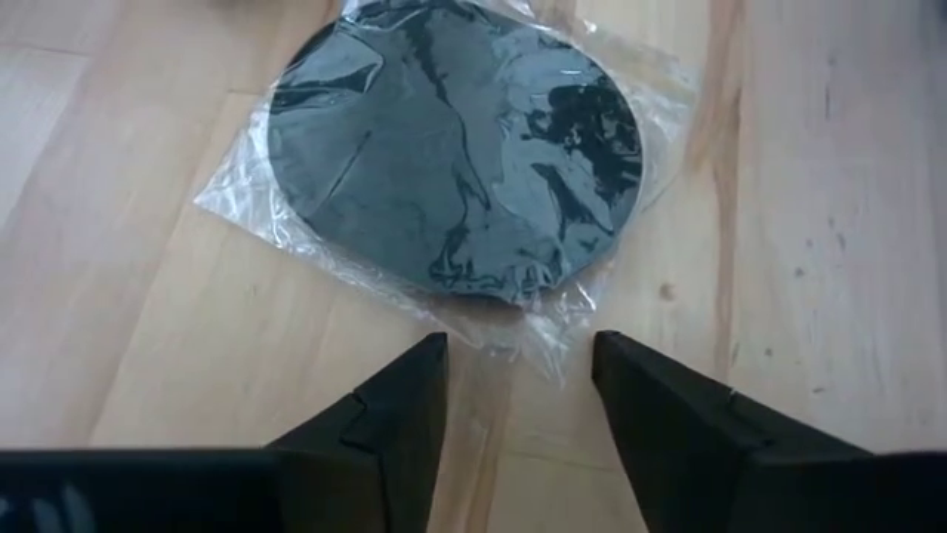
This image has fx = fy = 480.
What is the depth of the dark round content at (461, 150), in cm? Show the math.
Physical span ≈ 8.8 cm
Edges: (285, 71), (623, 223)
Span in pixels = √((623 - 285)² + (223 - 71)²) = 371 px
Distance = focal length · physical span / span in pixels = 480 · 8.8 / 371 = 11.4 cm
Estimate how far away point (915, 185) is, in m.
0.11
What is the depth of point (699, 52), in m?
0.12
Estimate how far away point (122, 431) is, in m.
0.10
